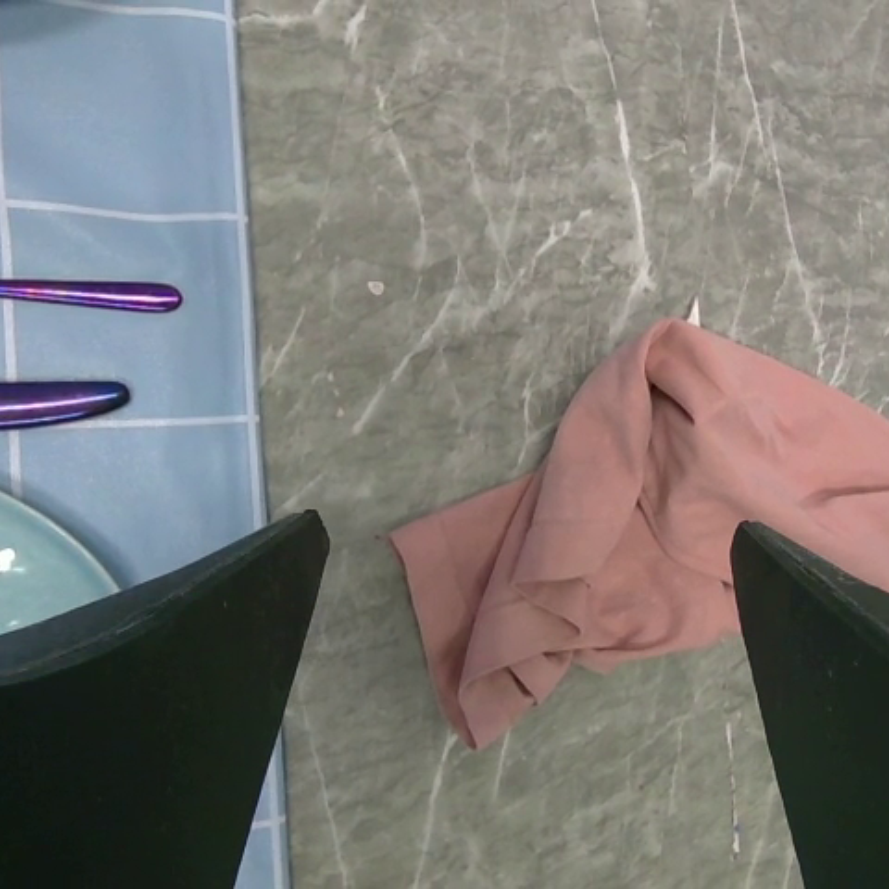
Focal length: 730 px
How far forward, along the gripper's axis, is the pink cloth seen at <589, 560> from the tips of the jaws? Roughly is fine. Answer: 9cm.
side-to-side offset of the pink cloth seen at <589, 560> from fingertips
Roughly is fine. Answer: Right by 2cm.
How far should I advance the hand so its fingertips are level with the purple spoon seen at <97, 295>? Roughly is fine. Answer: 14cm.
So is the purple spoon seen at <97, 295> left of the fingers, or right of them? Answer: Left.
